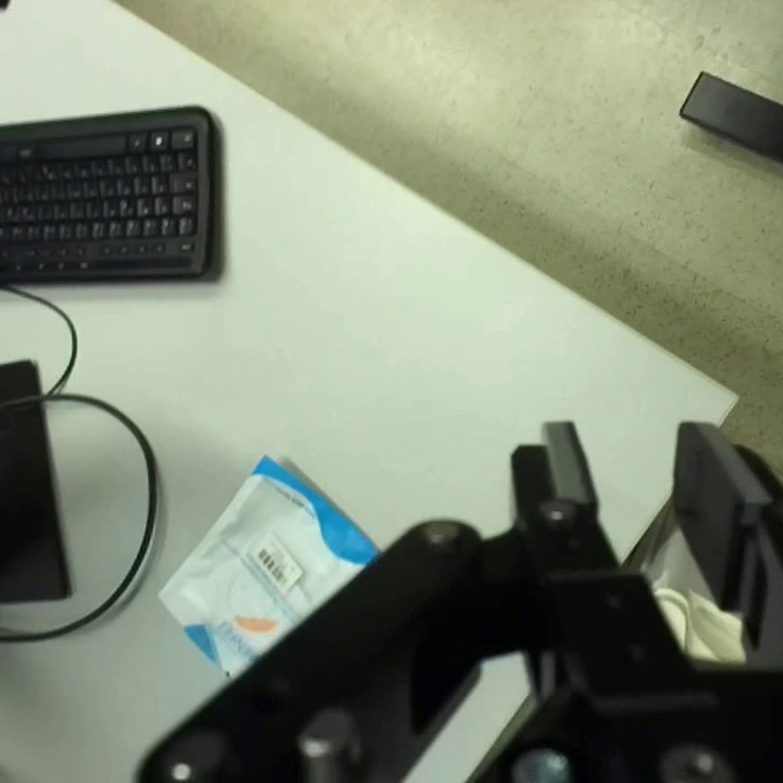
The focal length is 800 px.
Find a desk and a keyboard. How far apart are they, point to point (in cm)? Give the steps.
Desk: pixel (398, 325), depth ≈ 68.3 cm
Keyboard: pixel (33, 201), depth ≈ 77.9 cm
Difference in the image plane ≈ 38.9 cm
Depth difference = 77.9 - 68.3 = 9.6 cm
Distance = √(difference in the image plane² + depth difference²) = √(38.9² + 9.6²) = 40.1 cm
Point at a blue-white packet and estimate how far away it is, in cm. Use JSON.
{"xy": [266, 567], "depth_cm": 72.6}
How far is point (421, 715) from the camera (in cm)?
11.1
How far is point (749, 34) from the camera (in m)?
1.290
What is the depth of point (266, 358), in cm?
72.4
